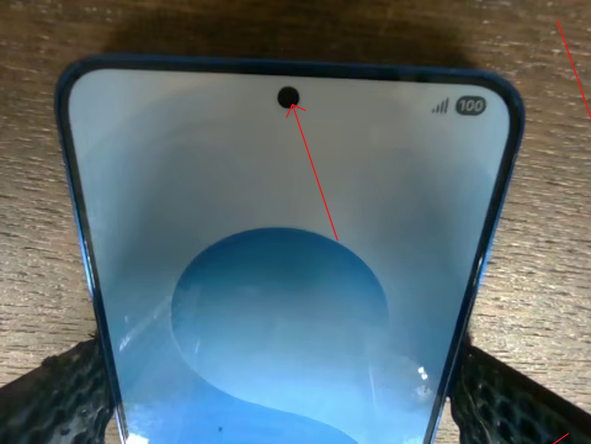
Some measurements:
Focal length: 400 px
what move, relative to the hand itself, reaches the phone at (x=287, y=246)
right by 0.0 cm, then up by 3.6 cm, then back by 0.6 cm
